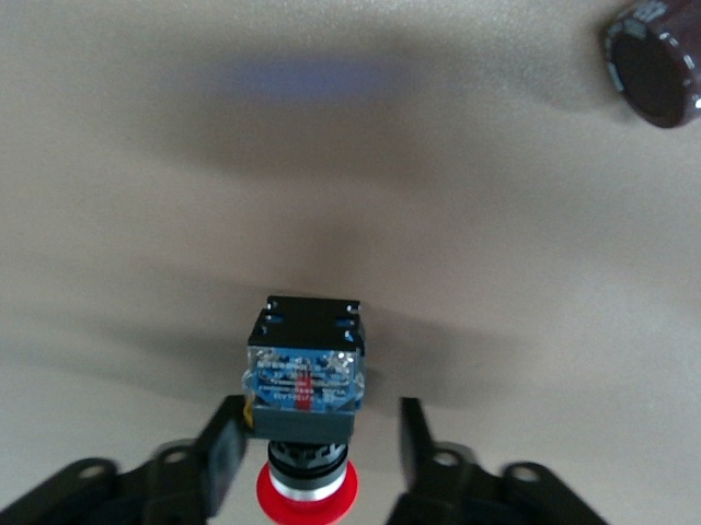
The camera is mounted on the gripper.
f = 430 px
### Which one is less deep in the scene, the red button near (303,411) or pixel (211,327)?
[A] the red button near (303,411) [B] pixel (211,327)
A

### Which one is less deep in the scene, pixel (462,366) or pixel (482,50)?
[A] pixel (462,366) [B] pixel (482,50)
B

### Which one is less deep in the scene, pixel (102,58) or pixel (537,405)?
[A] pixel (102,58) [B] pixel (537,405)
A

